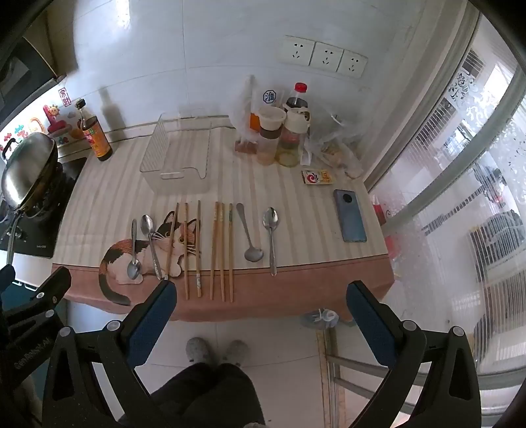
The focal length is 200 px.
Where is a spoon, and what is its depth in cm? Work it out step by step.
Pixel: (271, 220)
Edge pixels: (270, 207), (270, 273)
Span in the image = 273 - 207 = 66 px
Actual span ~ 15.2 cm
Depth = focal length * actual span / span in the image = 200 * 15.2 / 66 = 46.1 cm
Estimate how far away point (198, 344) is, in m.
0.90
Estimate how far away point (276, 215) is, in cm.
47.5
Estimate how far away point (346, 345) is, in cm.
87.2
